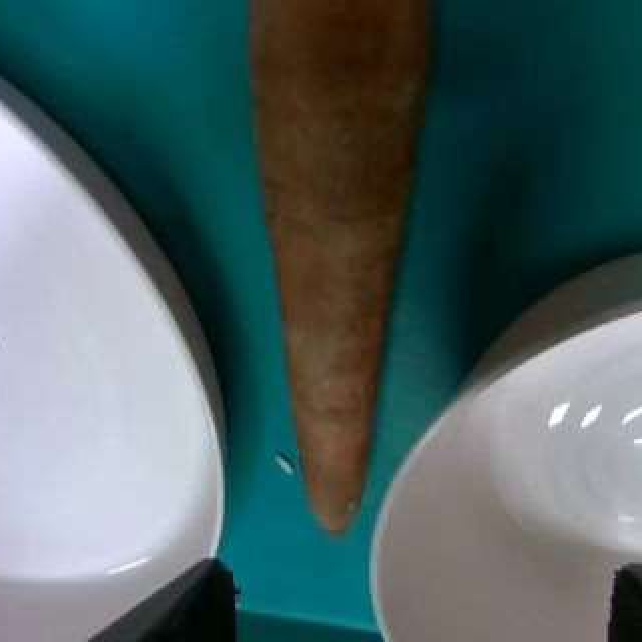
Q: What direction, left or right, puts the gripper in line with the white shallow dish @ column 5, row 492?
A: left
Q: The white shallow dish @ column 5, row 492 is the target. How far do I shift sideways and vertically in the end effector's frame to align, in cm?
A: left 11.8; down 4.0
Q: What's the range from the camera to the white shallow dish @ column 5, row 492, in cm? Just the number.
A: 18.3
